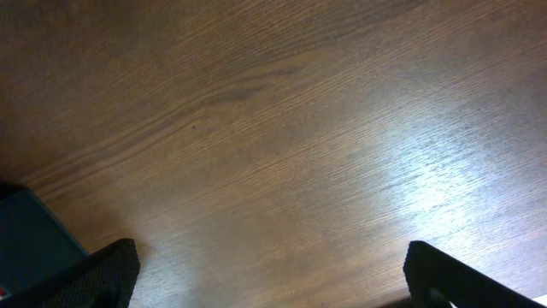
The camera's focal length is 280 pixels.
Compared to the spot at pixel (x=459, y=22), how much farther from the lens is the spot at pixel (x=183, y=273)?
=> 10.3 cm
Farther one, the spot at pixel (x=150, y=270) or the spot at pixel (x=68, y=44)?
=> The spot at pixel (x=150, y=270)
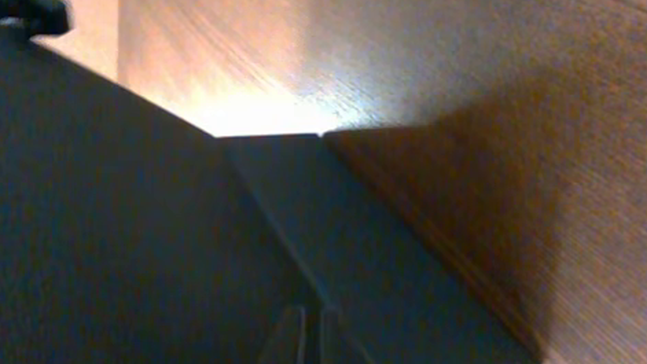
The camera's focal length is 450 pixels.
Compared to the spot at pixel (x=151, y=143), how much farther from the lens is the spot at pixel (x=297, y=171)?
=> 6.1 cm
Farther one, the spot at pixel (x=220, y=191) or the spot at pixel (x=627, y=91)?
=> The spot at pixel (x=220, y=191)
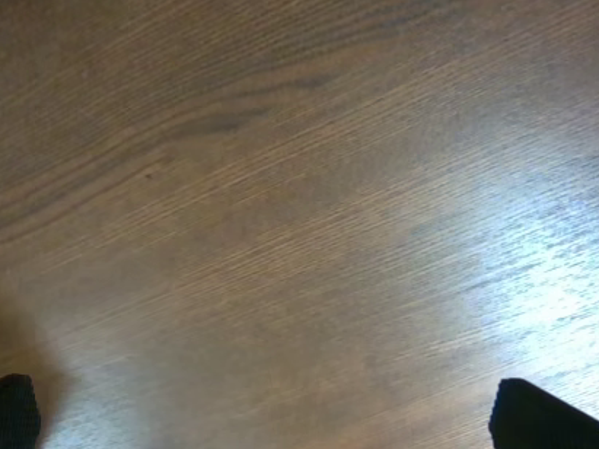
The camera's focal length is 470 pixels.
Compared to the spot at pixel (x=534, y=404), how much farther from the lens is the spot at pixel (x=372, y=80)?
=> 17.3 cm
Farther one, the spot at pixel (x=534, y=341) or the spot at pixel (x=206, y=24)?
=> The spot at pixel (x=534, y=341)
